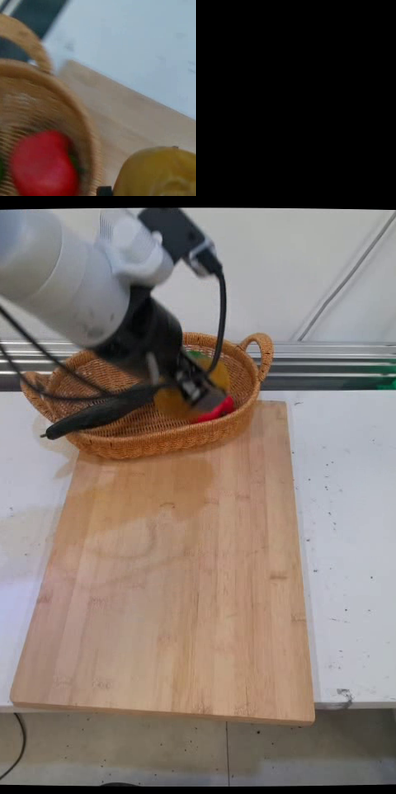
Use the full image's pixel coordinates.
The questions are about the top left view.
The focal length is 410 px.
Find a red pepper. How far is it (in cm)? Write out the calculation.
Pixel: (43, 167)
Edges: (12, 178), (73, 163)
Size in the image = √((73 - 12)² + (178 - 163)²) = 63 px
Actual size ≈ 6.1 cm
Depth = focal length × actual size / size in the image = 410 × 6.1 / 63 = 39.7 cm
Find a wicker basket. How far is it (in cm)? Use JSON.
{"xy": [2, 30], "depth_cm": 41.3}
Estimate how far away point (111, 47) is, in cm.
53.5
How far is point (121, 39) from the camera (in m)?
0.54
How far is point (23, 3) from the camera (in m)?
0.73
